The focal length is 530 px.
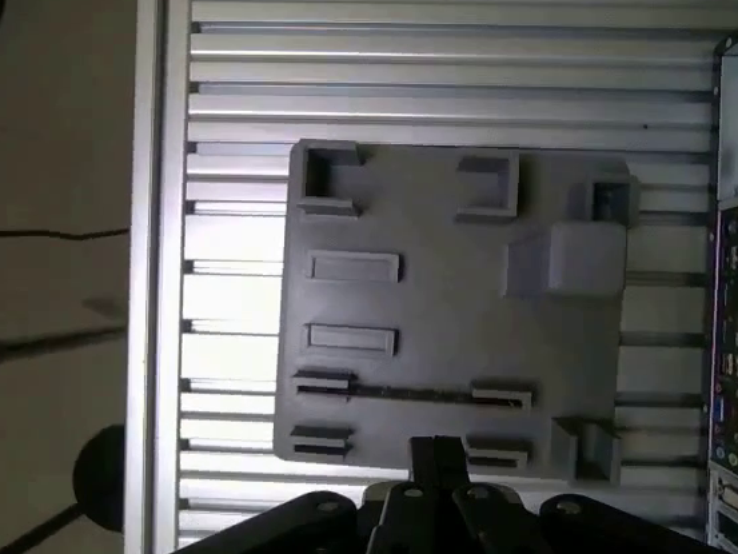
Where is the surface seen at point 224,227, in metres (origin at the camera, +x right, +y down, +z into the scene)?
(-0.094, -0.032, 0.352)

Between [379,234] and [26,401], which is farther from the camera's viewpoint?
[26,401]

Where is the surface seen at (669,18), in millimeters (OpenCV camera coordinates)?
(193, -166, 333)

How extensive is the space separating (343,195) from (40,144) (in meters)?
1.116

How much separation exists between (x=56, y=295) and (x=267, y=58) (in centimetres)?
104.4

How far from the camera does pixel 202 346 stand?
0.351 meters

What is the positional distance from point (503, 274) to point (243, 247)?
169 millimetres

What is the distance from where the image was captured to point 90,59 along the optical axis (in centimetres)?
117.1

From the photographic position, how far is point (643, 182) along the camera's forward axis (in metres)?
0.332

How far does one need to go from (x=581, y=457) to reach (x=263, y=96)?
0.304 m

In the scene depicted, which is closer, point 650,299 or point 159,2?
point 650,299

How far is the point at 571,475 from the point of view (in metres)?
0.288

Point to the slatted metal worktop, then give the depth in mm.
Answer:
(433, 76), 344 mm

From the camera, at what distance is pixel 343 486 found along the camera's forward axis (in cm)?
34.2

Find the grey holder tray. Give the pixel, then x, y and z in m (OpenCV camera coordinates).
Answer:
(433,315), at (0.041, 0.025, 0.332)

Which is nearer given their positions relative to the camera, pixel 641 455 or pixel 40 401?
pixel 641 455

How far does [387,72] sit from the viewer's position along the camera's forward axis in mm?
346

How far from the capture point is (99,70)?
3.836 feet

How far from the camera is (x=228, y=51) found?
35.5 cm
